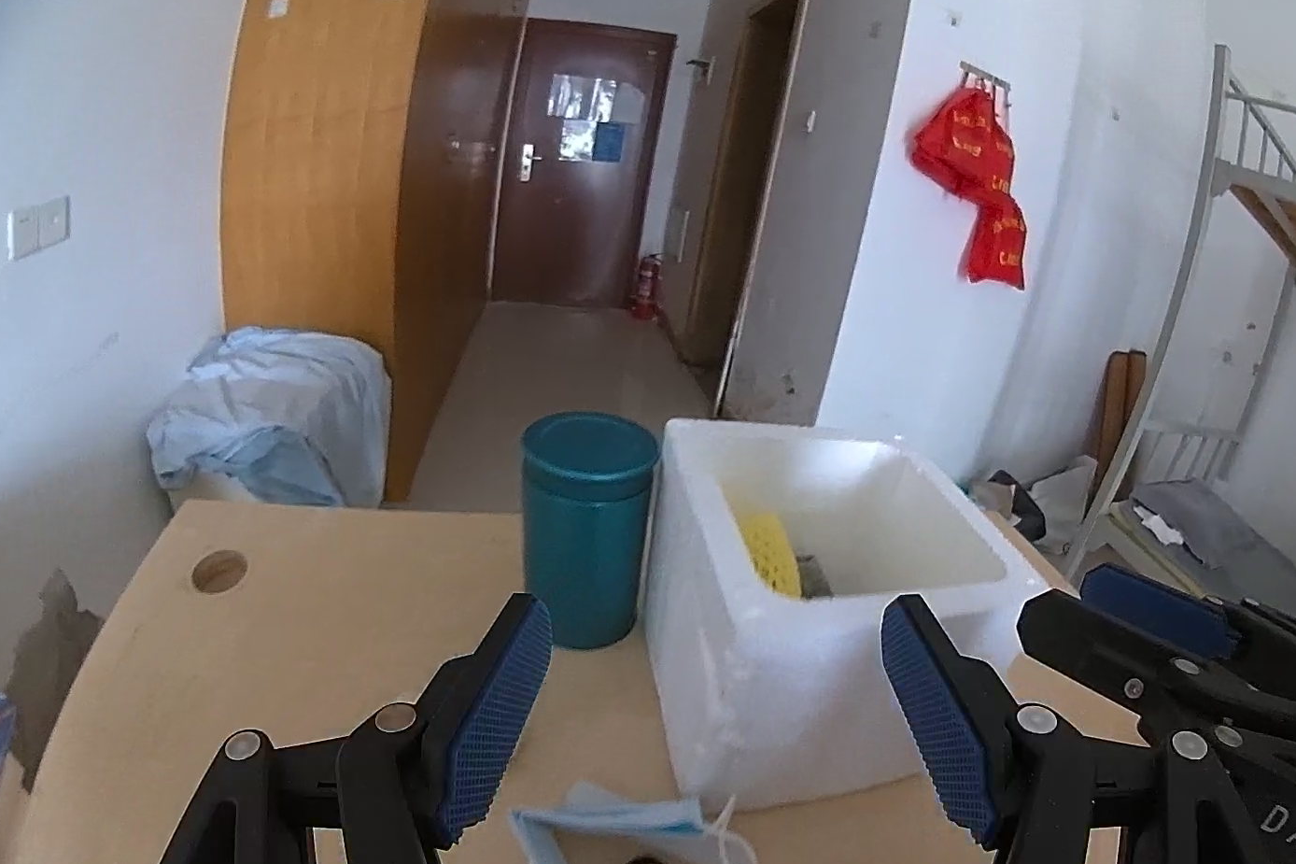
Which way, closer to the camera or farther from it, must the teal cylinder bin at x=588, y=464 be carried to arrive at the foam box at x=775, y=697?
closer
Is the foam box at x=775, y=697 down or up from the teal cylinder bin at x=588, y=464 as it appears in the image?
down
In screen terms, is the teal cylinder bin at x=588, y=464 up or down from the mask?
up
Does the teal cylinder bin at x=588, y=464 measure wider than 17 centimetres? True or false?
false
